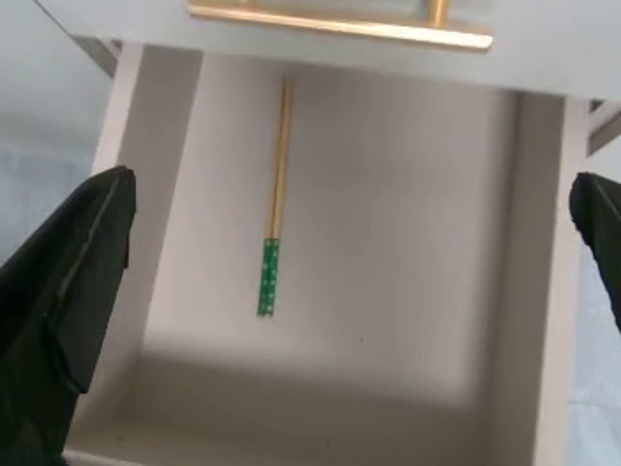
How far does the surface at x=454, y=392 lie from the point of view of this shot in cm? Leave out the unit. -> 52.4
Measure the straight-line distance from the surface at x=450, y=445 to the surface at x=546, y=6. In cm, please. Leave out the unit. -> 38.9
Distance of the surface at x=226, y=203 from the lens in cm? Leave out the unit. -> 55.5
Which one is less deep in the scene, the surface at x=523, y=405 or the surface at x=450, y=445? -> surface at x=523, y=405
